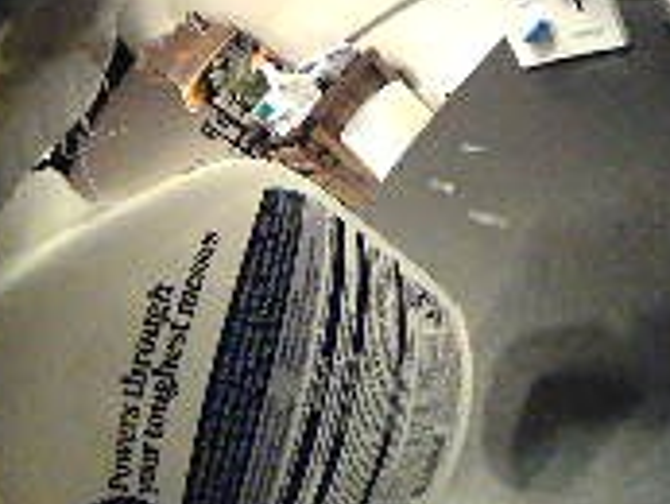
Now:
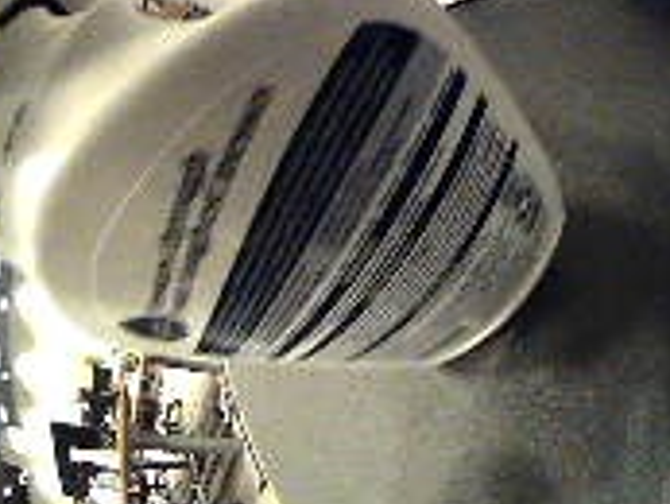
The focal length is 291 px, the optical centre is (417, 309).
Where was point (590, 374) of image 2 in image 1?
out of view
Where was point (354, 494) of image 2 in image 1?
out of view
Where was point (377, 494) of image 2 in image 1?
out of view
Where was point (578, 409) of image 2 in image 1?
out of view
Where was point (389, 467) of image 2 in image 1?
out of view
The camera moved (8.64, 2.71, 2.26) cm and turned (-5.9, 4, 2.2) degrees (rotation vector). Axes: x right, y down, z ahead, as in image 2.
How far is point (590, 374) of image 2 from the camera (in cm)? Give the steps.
Match in image 1: out of view, so can't triangulate
Depth ~ 11.1 cm
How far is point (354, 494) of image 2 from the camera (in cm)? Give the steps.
Match in image 1: out of view, so can't triangulate
Depth ~ 16.1 cm
